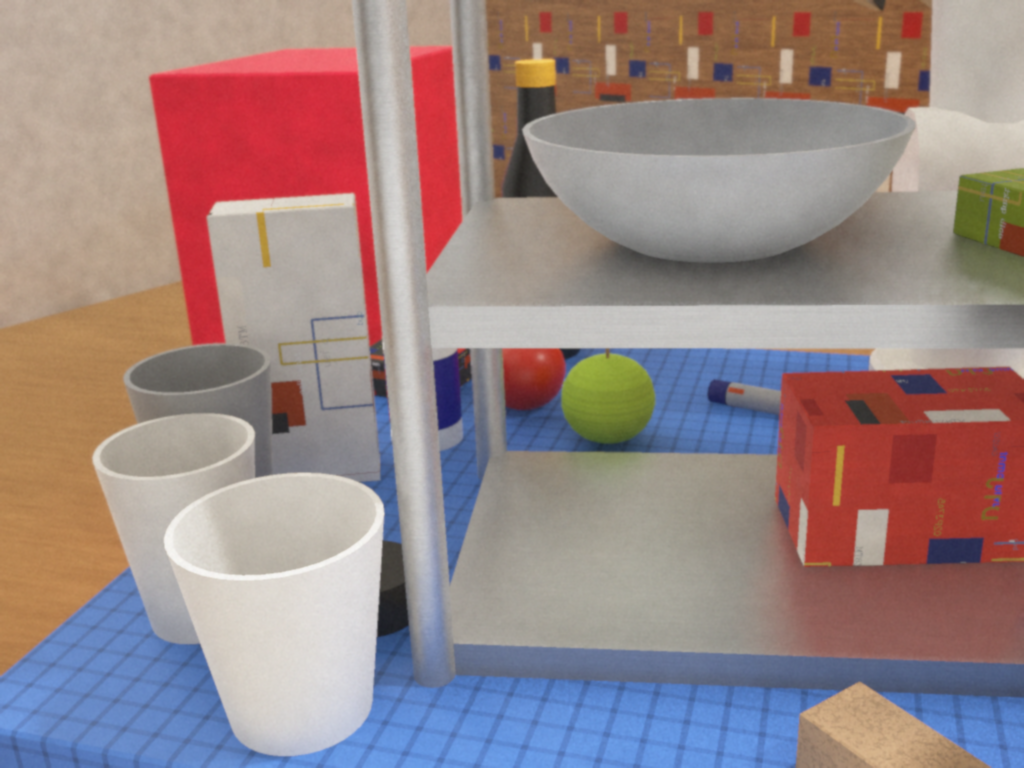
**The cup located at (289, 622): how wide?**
roughly 7.5 cm

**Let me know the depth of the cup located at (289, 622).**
roughly 40.6 cm

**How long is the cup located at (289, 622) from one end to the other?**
roughly 11.7 cm

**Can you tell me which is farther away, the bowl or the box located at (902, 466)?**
the box

